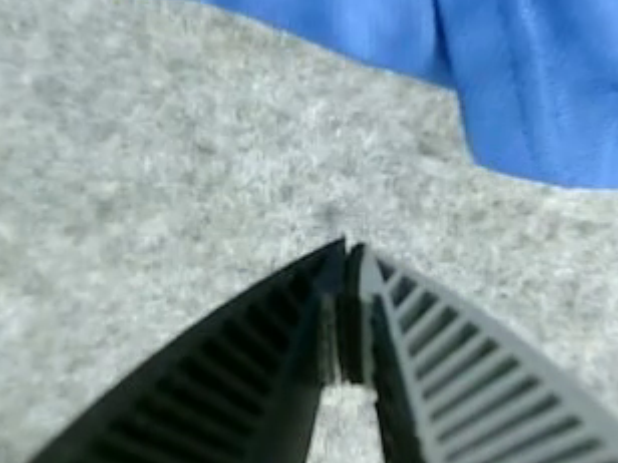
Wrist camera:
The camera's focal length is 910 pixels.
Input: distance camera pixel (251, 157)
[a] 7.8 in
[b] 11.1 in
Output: a
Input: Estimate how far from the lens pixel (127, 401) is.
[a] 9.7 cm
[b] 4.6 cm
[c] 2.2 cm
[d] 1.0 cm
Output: a
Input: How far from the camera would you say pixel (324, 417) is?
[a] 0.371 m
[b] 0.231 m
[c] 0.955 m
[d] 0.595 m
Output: b
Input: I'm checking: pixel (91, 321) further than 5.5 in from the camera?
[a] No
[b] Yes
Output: b
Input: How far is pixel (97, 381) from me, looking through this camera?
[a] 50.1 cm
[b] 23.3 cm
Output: b
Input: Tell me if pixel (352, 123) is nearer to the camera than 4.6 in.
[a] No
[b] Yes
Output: a
